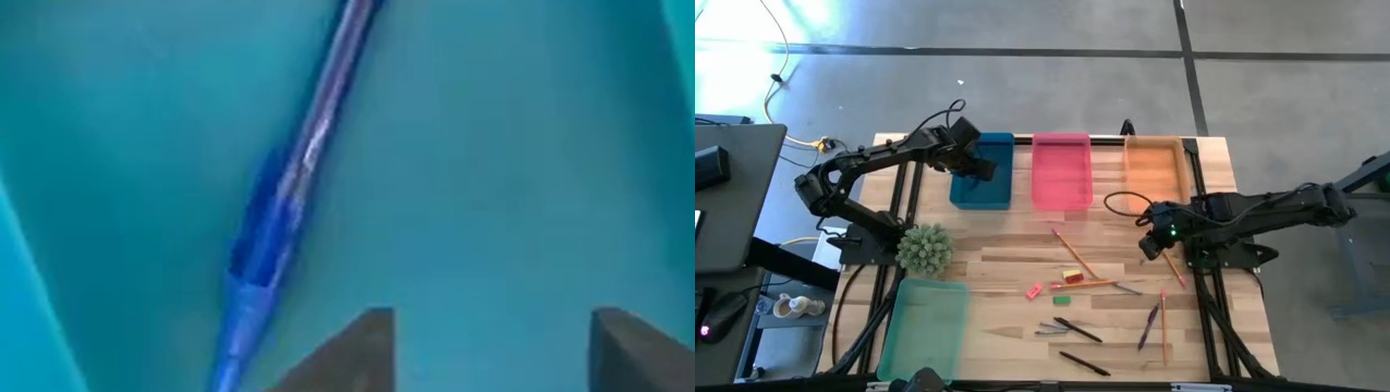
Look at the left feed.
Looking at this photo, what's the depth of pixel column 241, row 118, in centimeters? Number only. 18.5
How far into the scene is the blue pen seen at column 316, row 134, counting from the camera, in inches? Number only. 7.3
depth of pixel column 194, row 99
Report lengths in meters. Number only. 0.183
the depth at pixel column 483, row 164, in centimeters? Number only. 19.3
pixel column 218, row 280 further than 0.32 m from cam nope
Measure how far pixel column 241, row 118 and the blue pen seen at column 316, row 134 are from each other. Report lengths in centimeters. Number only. 1.8
